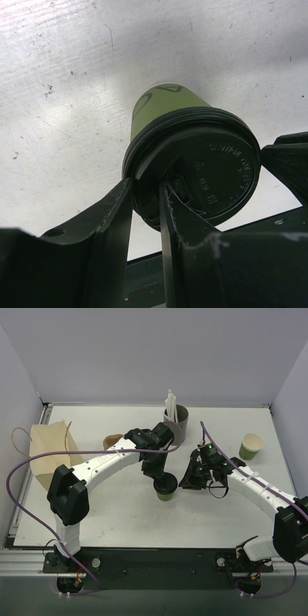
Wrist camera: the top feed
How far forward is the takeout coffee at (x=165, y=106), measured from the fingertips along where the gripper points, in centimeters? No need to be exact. 5 cm
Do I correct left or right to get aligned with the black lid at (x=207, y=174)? right
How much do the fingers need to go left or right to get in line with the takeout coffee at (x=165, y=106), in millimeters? 12 mm right
